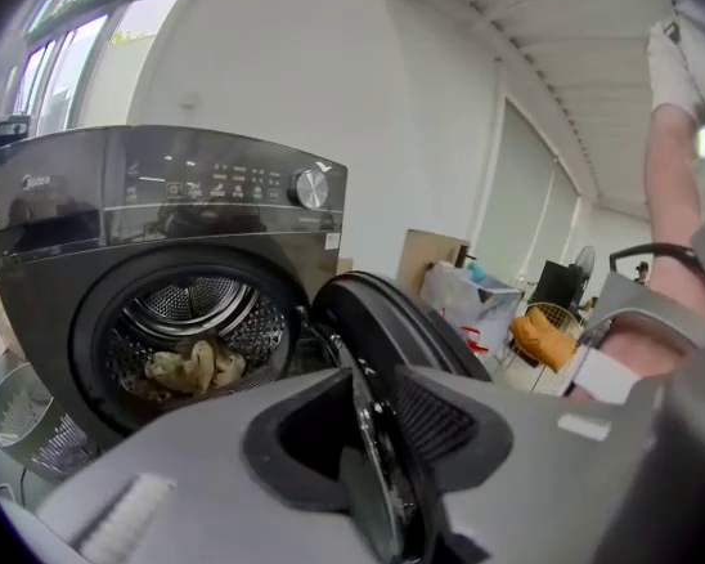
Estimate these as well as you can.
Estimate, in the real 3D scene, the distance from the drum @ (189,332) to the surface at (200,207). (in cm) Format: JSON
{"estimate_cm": 63.0}

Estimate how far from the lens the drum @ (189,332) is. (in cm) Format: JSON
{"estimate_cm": 59.2}

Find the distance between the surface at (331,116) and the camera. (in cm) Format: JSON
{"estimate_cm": 79.0}

